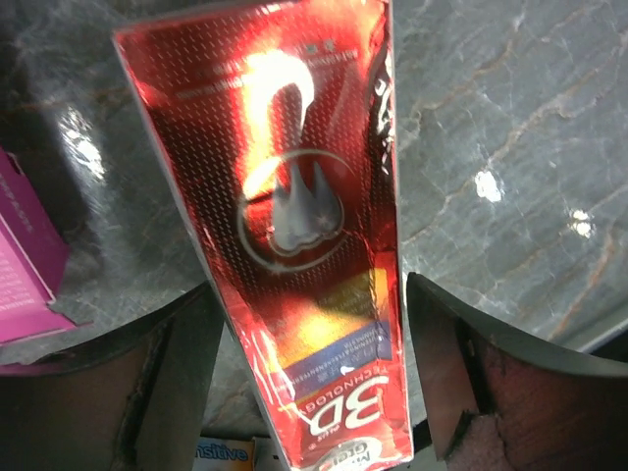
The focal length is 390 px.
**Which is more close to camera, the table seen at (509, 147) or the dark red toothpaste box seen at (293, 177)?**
The dark red toothpaste box.

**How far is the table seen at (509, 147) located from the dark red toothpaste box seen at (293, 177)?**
11.2 centimeters.

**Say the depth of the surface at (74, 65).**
10.4 centimeters.

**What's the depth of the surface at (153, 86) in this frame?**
7.5 centimeters.

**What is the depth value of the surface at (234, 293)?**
10.6 centimeters.

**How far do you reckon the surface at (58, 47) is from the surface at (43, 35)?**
0.4 centimeters.

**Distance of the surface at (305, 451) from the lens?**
15.5 centimeters.

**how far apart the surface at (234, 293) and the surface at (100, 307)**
6.8 centimeters.

